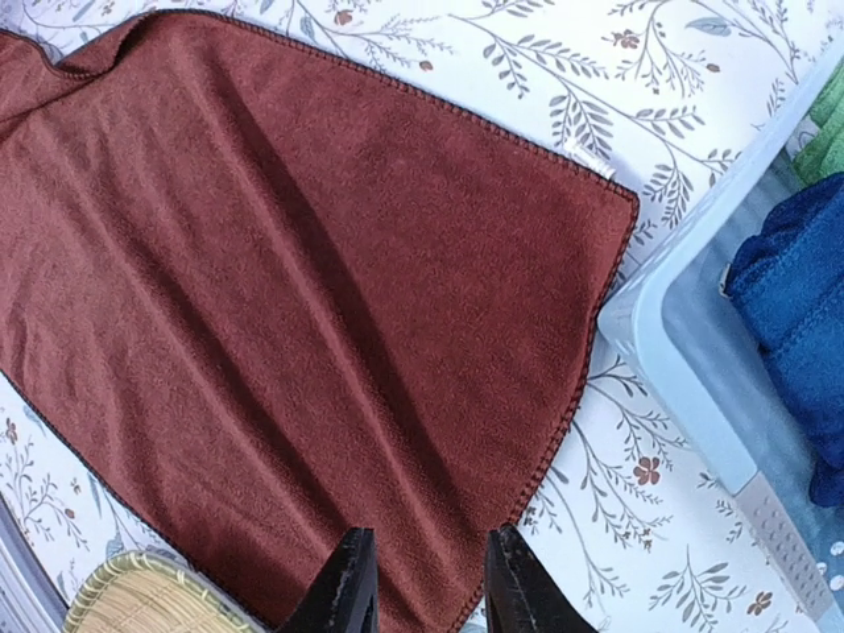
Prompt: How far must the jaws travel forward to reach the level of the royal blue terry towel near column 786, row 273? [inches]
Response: 2.5

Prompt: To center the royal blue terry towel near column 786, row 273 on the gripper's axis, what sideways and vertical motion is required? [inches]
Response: right: 5.4, then up: 1.7

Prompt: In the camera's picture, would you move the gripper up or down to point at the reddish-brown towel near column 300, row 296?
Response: up

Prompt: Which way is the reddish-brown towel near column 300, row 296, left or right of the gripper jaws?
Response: left

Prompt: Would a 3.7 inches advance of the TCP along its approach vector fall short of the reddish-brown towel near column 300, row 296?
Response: Yes

